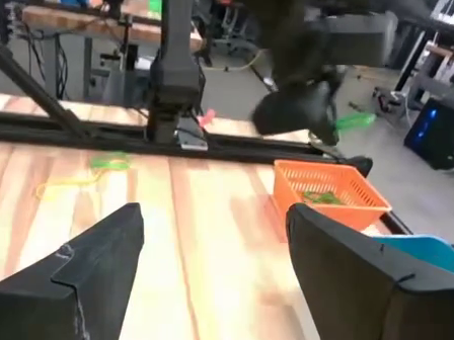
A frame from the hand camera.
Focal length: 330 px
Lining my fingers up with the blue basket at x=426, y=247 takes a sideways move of 298 millimeters to the right.
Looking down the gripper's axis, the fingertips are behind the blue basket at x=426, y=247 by 263 millimeters.
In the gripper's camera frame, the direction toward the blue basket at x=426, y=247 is down.
